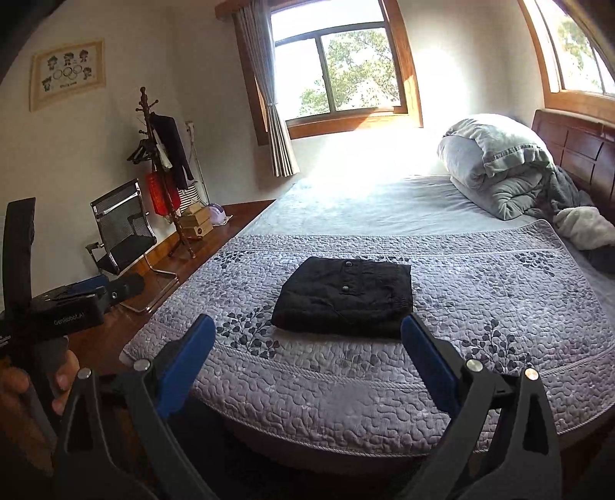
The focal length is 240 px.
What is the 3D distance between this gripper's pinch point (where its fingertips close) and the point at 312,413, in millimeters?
352

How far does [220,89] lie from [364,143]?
1.717 meters

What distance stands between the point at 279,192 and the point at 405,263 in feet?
6.776

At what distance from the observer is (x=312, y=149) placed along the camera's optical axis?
7.206 feet

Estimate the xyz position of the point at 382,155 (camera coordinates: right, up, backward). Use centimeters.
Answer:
(69.6, 91.3, -201.8)

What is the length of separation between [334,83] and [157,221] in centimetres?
230.5

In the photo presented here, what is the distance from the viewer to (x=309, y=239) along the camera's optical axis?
100.7 centimetres

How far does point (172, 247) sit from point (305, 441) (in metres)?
2.548

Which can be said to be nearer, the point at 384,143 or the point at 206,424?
the point at 206,424

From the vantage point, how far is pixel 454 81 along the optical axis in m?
1.417

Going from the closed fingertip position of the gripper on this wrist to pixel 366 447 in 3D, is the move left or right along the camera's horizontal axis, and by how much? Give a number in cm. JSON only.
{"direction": "right", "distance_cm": 10.1}

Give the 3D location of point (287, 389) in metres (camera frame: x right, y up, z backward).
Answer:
(-0.042, -0.275, -0.419)

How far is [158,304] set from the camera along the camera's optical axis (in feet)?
5.142

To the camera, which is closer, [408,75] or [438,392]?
[438,392]

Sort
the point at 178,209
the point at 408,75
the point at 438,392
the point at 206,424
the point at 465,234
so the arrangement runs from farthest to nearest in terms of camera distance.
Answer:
1. the point at 178,209
2. the point at 408,75
3. the point at 465,234
4. the point at 206,424
5. the point at 438,392

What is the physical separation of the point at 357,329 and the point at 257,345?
0.239 meters

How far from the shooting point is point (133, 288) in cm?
15.6

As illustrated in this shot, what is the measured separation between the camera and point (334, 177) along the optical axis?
1.737 metres

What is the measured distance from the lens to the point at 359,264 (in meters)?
0.615

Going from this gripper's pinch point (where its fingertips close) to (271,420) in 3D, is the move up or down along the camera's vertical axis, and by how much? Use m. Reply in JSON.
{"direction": "down", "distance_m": 0.286}

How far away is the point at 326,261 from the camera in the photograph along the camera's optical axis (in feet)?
2.170

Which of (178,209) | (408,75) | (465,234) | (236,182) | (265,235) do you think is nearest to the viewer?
(465,234)

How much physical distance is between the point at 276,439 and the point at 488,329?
0.519 meters

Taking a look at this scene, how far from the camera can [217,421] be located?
1.293 feet

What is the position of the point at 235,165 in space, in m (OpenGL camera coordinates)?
(-0.843, 1.007, -2.530)

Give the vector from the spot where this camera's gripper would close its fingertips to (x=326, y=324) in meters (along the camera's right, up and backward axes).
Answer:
(0.039, -0.119, -0.371)

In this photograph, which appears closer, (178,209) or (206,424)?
(206,424)
